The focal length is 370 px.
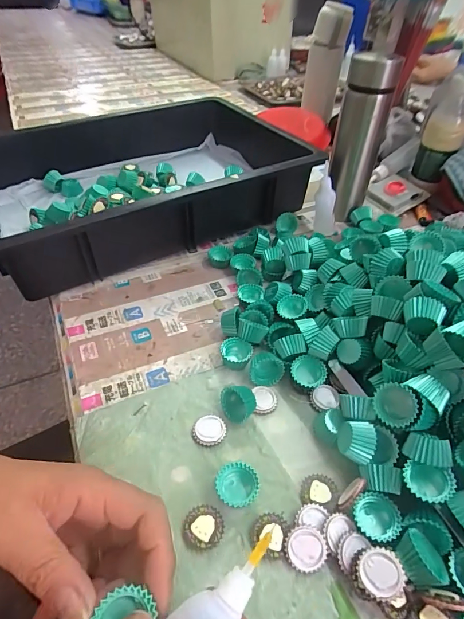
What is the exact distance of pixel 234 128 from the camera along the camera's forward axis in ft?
2.19

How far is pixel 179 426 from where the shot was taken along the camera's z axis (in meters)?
0.33

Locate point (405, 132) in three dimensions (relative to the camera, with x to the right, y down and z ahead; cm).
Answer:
(30.6, -31.2, 65.9)

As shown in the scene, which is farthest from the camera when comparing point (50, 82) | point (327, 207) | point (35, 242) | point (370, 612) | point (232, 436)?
point (50, 82)

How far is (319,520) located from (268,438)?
0.07m

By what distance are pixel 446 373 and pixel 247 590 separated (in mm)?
223

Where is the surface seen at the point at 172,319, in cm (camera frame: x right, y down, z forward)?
(-6.7, 1.1, 41.8)

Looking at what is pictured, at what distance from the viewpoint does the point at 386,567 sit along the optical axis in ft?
0.77

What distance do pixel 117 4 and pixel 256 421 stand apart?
2.63 metres

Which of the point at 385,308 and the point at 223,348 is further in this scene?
the point at 223,348

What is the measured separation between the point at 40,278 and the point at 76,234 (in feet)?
0.23

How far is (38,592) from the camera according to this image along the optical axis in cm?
18.4

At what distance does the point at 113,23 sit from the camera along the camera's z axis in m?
2.21

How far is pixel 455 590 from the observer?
9.21 inches

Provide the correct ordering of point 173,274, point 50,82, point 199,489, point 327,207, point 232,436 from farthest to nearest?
point 50,82 → point 327,207 → point 173,274 → point 232,436 → point 199,489

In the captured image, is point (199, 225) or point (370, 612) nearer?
point (370, 612)

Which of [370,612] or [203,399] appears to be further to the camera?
[203,399]

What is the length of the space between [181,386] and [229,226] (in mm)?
257

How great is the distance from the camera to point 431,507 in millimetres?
263

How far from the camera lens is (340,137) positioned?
1.686ft

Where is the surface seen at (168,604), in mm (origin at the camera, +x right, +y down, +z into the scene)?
(-33, 155, 196)

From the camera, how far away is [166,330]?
40.8 centimetres

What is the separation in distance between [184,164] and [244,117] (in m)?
0.14
